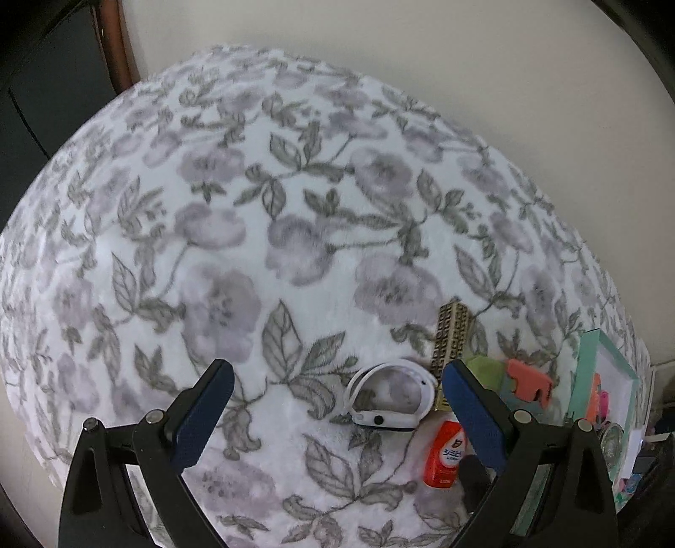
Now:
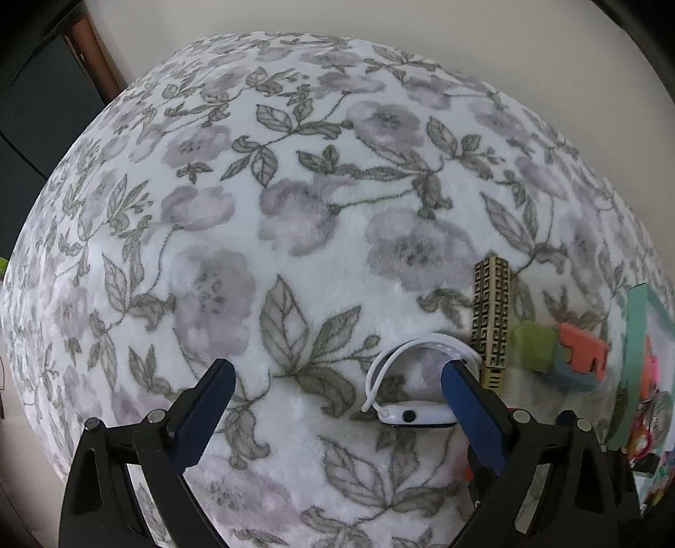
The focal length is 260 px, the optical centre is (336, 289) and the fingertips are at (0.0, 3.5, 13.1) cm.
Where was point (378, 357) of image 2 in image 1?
[356, 374]
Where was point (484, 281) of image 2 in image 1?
[446, 321]
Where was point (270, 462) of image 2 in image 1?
[260, 454]
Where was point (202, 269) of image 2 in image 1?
[214, 286]
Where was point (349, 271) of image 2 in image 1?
[338, 303]
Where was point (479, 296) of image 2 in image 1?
[441, 332]
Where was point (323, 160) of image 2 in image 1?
[325, 203]
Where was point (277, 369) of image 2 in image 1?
[273, 377]
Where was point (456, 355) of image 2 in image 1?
[417, 378]
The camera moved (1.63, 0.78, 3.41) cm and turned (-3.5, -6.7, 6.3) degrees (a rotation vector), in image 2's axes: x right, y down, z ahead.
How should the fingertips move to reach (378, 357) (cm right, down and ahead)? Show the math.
Same point in image 1: (356, 374)
Lens distortion: small
Corrected for the turn = (356, 374) rotated by (3.5, 6.7, -6.3) degrees = (395, 354)
Parallax in x = 395 - 378 = 17 px
Pixels from centre = 395 - 336 = 59 px
Depth = (focal length * move right - pixels from centre * move ahead) / parallax = (260 * 1.63 - 59 * 3.41) / 17 = (423.8 - 201.19) / 17 = 222.61 / 17 = 13.1 cm
Right of the camera = (x - centre x) * depth / focal length = (378 - 336) * 13.1 / 260 = 2.1 cm
Down from the camera = (y - centre y) * depth / focal length = (357 - 289) * 13.1 / 260 = 3.4 cm
From the fingertips = (right, down, depth) - fingertips = (2.1, 3.4, 13.1) - (0.0, 3.5, 13.1) = (2.1, -0.1, 0.0) cm
If I closed now, would that point be between the fingertips? maybe
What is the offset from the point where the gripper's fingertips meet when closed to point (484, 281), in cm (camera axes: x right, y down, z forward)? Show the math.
Same point in image 1: (446, 321)
Lens distortion: too large to triangulate
Depth ≈ 13.5 cm
Right of the camera ≈ 8.7 cm
Down from the camera ≈ -0.5 cm
From the fingertips = (right, down, depth) - fingertips = (8.7, -0.5, 13.5) - (0.0, 3.5, 13.1) = (8.7, -4.0, 0.4) cm
If I closed now, would that point be between the fingertips? no
